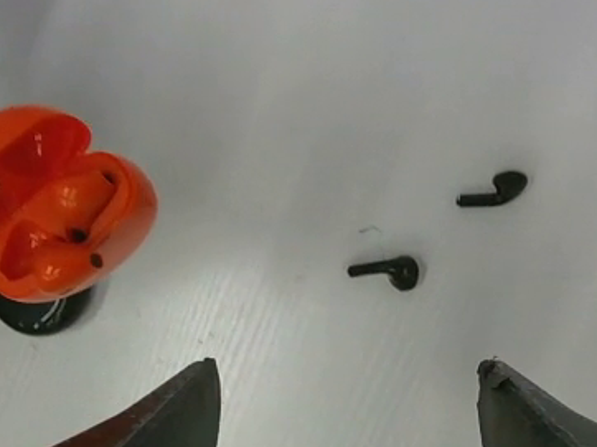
- the orange case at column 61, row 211 distance from fingertips (mm): 83
